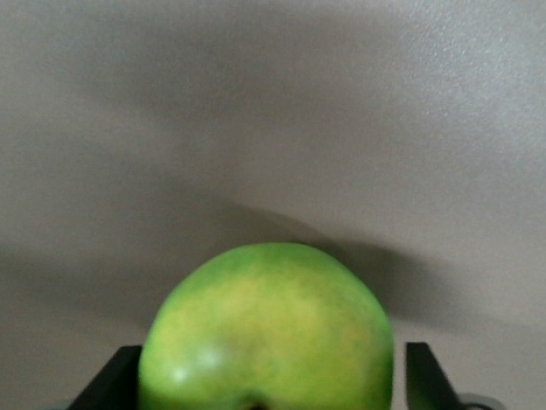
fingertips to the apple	1.9 inches
